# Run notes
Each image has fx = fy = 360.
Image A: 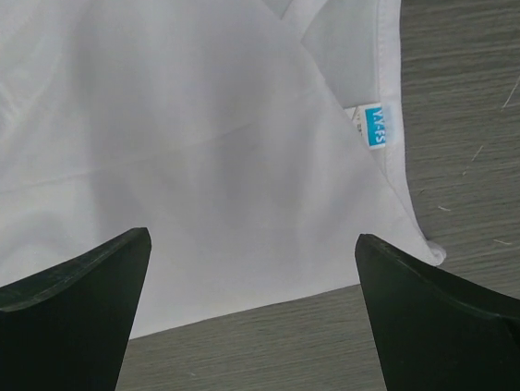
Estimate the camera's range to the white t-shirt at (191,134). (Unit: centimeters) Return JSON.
{"answer_cm": 19.3}
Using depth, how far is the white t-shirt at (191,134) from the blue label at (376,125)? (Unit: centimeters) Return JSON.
{"answer_cm": 10.2}
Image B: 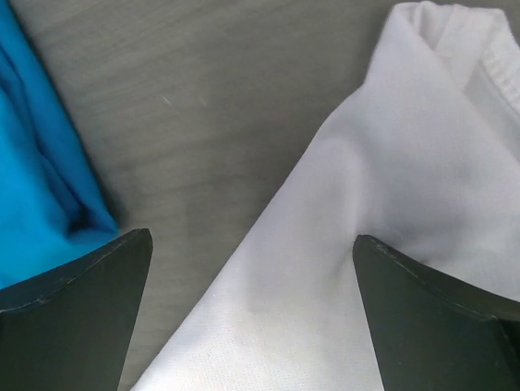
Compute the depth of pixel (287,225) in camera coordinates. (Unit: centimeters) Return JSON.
{"answer_cm": 15.3}
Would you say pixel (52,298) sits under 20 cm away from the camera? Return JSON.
{"answer": true}
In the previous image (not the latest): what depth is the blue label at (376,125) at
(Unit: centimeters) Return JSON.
{"answer_cm": 20.2}
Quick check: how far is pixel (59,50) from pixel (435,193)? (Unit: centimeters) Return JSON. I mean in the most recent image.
{"answer_cm": 20.8}
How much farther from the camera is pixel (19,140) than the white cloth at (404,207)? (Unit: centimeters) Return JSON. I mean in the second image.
{"answer_cm": 3.9}
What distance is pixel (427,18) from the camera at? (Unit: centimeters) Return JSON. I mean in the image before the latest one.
{"answer_cm": 19.6}
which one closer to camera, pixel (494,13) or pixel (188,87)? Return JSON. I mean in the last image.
{"answer": "pixel (494,13)"}
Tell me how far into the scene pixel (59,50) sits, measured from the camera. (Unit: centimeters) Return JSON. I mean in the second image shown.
{"answer_cm": 20.3}
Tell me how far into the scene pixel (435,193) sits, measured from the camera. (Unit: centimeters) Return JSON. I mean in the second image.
{"answer_cm": 13.1}
